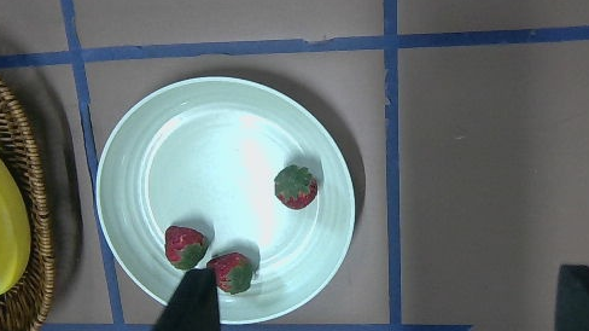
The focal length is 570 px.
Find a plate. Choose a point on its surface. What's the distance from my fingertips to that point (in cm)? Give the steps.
Where the fingertips would meet: at (385, 282), depth ~ 15.9 cm
Plate: at (194, 156), depth ~ 43.3 cm
Forward = object depth - fingertip depth = 43.3 - 15.9 = 27.4 cm
Right of the fingertips ~ -12.6 cm
Down from the fingertips ~ -3.0 cm
Total distance = sqrt(forward**2 + right**2 + down**2) = sqrt(27.4**2 + (-12.6)**2 + (-3.0)**2) = 30.3 cm
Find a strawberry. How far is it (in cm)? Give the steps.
Position in the image: (293, 183)
Edges: (280, 171), (310, 201)
Size in pixels = sqrt((310 - 280)**2 + (201 - 171)**2) = 42 px
Actual size ~ 3.1 cm
Depth = focal length * actual size / size in pixels = 570 * 3.1 / 42 = 42.1 cm
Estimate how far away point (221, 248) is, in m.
0.452
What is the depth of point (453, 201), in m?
0.434
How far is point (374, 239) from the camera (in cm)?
44.8
